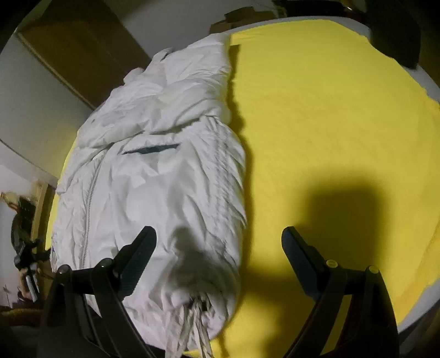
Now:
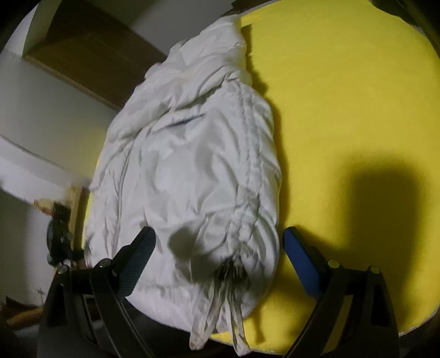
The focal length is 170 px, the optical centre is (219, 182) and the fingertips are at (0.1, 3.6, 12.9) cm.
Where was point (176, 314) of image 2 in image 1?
[150, 334]
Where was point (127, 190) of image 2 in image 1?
[95, 208]
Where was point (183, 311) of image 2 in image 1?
[156, 332]
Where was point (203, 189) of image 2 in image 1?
[173, 229]
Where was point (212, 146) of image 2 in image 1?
[184, 187]
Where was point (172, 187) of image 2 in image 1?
[142, 220]
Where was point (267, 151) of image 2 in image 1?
[235, 200]
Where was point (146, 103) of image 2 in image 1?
[121, 120]
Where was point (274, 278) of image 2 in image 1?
[236, 308]
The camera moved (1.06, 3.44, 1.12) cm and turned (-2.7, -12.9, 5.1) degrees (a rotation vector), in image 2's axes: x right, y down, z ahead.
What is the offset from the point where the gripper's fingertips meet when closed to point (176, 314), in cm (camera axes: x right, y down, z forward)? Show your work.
Match in image 1: (150, 334)
Lens distortion: too large to triangulate
Depth ≈ 11.7 cm
Right of the camera ≈ -3.9 cm
Down from the camera ≈ 12.0 cm
From the fingertips = (right, down, depth) − fingertips = (-3.9, 12.0, 11.7) − (0.1, 3.6, 12.9) = (-4.0, 8.4, -1.2) cm
Is that point where the fingertips would close? no
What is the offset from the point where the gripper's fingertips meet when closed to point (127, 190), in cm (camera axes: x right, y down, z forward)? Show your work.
Match in image 1: (95, 208)
Lens distortion: too large to triangulate
Depth ≈ 27.6 cm
Right of the camera ≈ -16.8 cm
Down from the camera ≈ 1.5 cm
From the fingertips = (right, down, depth) − fingertips = (-16.8, 1.5, 27.6) − (0.1, 3.6, 12.9) = (-16.9, -2.1, 14.7) cm
Is that point where the fingertips would close? no
